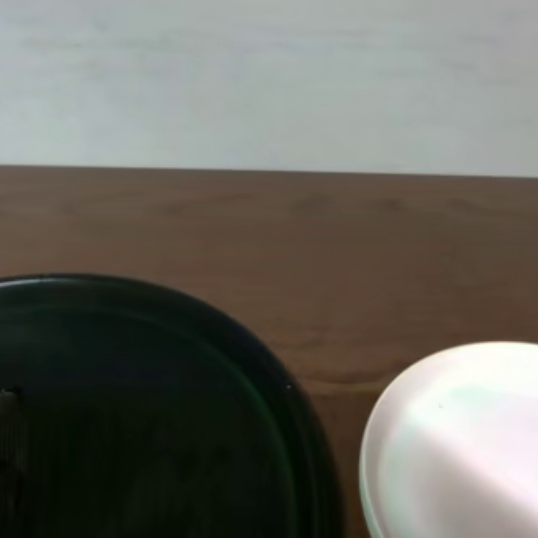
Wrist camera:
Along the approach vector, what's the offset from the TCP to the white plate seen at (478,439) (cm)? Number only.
14.7
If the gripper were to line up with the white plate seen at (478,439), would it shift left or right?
right
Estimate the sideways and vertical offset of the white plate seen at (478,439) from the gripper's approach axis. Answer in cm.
right by 10.8 / down by 14.7
